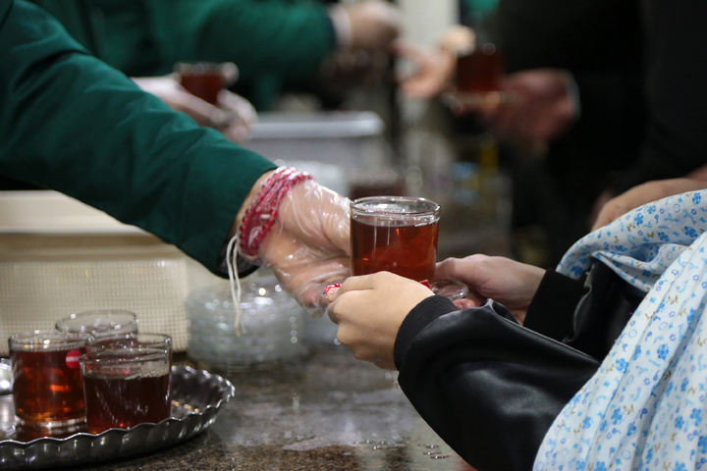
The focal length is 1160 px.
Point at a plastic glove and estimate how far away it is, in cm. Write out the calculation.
Location: (309, 243)
Edge pixels: (310, 313), (313, 181)
Size in the image = √((313 - 310)² + (313 - 181)²) = 132 px
Actual size ≈ 10.4 cm
Depth = focal length · actual size / size in the image = 1160 · 10.4 / 132 = 91.4 cm
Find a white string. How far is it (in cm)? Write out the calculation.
Location: (234, 281)
Edge pixels: (231, 237), (239, 336)
Size in the image = √((239 - 231)² + (336 - 237)²) = 99 px
Actual size ≈ 7.9 cm
Depth = focal length · actual size / size in the image = 1160 · 7.9 / 99 = 92.6 cm
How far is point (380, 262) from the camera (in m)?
0.835
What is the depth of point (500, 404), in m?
0.713
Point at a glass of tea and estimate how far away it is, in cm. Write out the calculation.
Location: (47, 383)
Edge pixels: (44, 331), (50, 436)
Size in the image = √((50 - 44)² + (436 - 331)²) = 105 px
Actual size ≈ 8.0 cm
Depth = focal length · actual size / size in the image = 1160 · 8.0 / 105 = 88.4 cm
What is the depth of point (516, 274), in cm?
91.4
